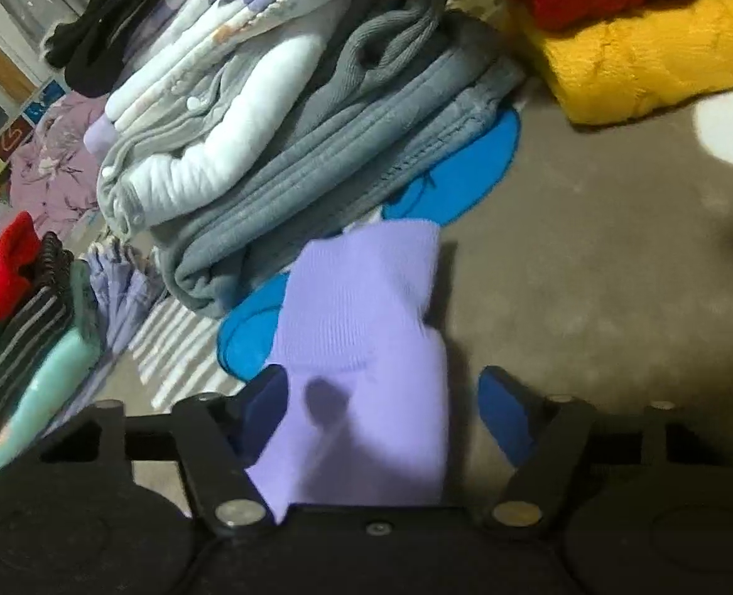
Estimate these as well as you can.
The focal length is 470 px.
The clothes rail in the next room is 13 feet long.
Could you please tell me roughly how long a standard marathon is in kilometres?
A standard marathon is about 42.2 kilometres long.

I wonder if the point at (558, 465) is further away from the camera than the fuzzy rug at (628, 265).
No

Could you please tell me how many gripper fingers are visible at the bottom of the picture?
There are two gripper fingers visible.

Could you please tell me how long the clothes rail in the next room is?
The clothes rail in the next room is 13 feet long.

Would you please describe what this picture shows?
A black gripper with blue pads is positioned over a lavender piece of ribbed fabric on a soft brownish surface, with folded clothes in various colours around it.

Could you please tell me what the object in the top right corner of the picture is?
A folded yellow knitted fabric item

